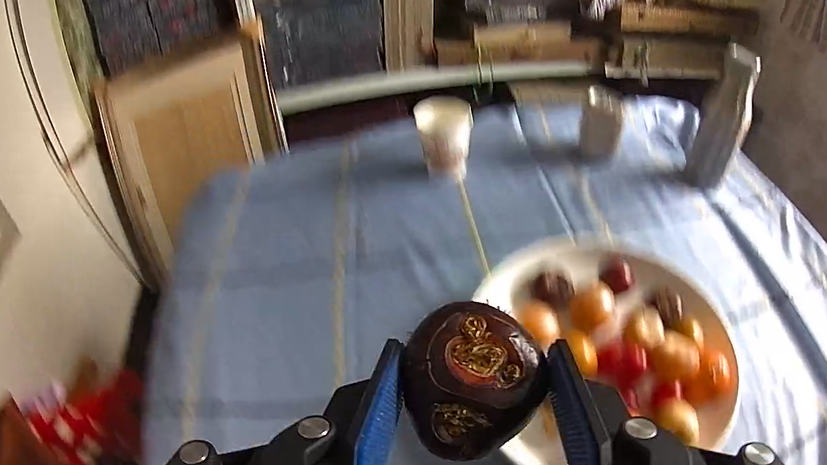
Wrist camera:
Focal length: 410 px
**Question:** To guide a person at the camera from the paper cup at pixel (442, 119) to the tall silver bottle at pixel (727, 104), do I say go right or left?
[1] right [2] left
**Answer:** [1] right

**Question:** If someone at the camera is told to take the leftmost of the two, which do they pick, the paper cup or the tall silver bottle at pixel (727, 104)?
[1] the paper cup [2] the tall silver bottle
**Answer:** [1] the paper cup

